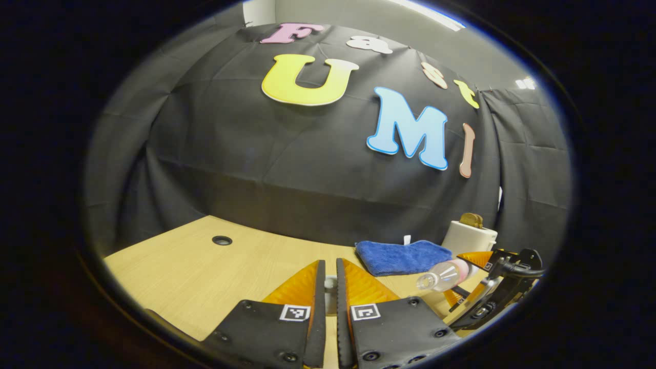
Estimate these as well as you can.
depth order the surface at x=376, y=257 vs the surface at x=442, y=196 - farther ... the surface at x=442, y=196
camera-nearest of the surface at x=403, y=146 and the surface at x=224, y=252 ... the surface at x=224, y=252
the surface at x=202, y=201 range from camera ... 480 mm
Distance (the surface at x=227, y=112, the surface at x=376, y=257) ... 728 mm
